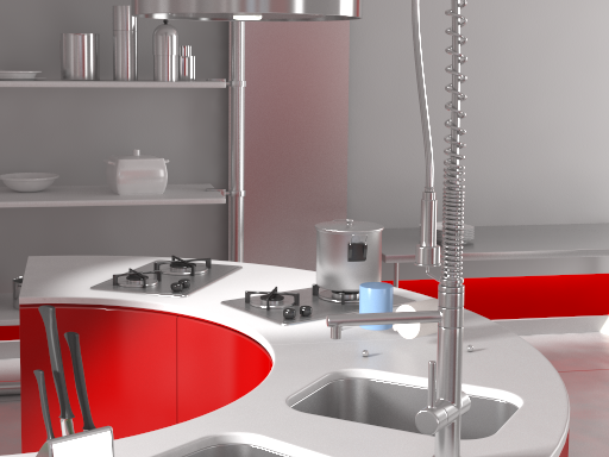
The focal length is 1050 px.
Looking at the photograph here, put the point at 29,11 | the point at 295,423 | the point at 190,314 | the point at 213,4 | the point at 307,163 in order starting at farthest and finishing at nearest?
the point at 307,163 → the point at 29,11 → the point at 190,314 → the point at 213,4 → the point at 295,423

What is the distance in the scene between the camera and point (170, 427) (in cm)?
191

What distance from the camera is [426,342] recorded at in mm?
2497

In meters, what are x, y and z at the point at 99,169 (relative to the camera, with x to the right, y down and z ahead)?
(-0.99, -0.29, 5.08)

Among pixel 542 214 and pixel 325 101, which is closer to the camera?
pixel 325 101

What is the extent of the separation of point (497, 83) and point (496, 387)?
350cm

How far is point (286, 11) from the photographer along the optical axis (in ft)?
8.63

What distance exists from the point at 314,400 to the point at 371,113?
329 cm

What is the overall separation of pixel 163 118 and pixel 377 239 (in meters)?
2.48

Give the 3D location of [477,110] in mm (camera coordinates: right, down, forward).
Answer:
(894, -612, 5440)

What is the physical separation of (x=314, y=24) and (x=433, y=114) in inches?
31.1

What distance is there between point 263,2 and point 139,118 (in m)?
2.56

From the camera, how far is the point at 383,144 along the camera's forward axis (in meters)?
5.36

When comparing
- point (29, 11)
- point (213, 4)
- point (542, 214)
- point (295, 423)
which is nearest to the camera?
point (295, 423)

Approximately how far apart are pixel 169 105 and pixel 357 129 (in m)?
0.96

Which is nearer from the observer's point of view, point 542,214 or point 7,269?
point 7,269

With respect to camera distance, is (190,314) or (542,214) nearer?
(190,314)

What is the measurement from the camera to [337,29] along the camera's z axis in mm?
5143

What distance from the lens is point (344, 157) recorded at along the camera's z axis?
5257 millimetres

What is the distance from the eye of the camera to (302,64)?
16.9 ft

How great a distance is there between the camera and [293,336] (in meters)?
2.53

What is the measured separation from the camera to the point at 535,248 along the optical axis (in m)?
4.87

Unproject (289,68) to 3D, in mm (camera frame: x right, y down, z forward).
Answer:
(-73, -784, 5128)
